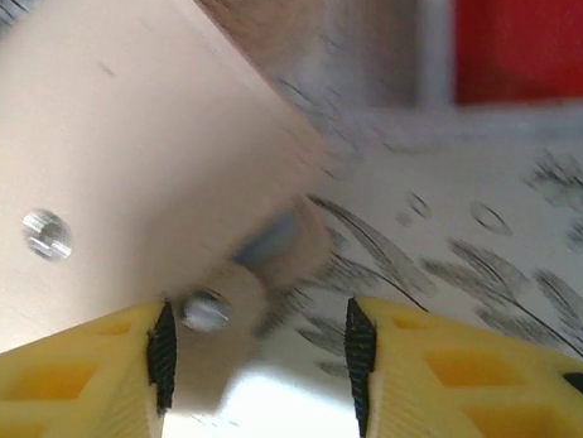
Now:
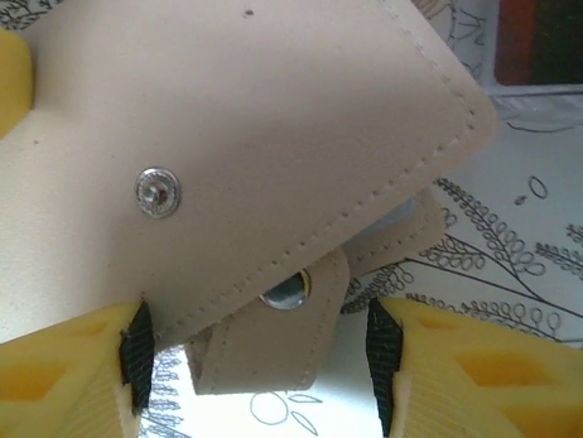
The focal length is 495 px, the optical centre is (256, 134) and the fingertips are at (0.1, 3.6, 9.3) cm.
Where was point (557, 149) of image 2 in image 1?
[432, 166]
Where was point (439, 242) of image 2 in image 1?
[330, 263]
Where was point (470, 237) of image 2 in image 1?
[359, 257]
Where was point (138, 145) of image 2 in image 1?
[30, 196]
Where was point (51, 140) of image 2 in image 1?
out of view
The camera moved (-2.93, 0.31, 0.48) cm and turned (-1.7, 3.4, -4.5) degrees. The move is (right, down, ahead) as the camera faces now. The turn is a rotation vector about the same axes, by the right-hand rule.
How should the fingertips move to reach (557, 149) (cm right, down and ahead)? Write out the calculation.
Same point in image 1: (432, 166)
Lens distortion: small
With the camera's turn undone = (432, 166) rotated by (1.7, -3.4, 4.5) degrees = (397, 163)
Shift in x = 397 - 557 = -160 px
Pixels from centre = 397 - 256 = 141 px
Depth = (focal length * move right - pixels from centre * move ahead) / shift = (495 * (-2.93) - 141 * 0.48) / (-160) = (-1450.35 - 67.68) / (-160) = -1518.03 / (-160) = 9.5 cm
Right of the camera = (x - centre x) * depth / focal length = (557 - 256) * 9.5 / 495 = 5.8 cm
Down from the camera = (y - centre y) * depth / focal length = (149 - 134) * 9.5 / 495 = 0.3 cm
Offset = (right, down, depth) - fingertips = (5.8, 0.3, 9.5) - (0.1, 3.6, 9.3) = (5.7, -3.3, 0.2) cm
Between the fingers? no
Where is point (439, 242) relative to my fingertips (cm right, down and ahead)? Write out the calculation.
Same point in image 1: (330, 263)
Lens distortion: small
With the camera's turn undone = (330, 263) rotated by (1.7, -3.4, 4.5) degrees = (290, 251)
Shift in x = 290 - 439 = -149 px
Pixels from centre = 290 - 256 = 34 px
Depth = (focal length * move right - pixels from centre * move ahead) / shift = (495 * (-2.93) - 34 * 0.48) / (-149) = (-1450.35 - 16.32) / (-149) = -1466.67 / (-149) = 9.8 cm
Right of the camera = (x - centre x) * depth / focal length = (439 - 256) * 9.8 / 495 = 3.6 cm
Down from the camera = (y - centre y) * depth / focal length = (242 - 134) * 9.8 / 495 = 2.1 cm
Offset = (right, down, depth) - fingertips = (3.6, 2.1, 9.8) - (0.1, 3.6, 9.3) = (3.5, -1.5, 0.5) cm
Between the fingers? maybe
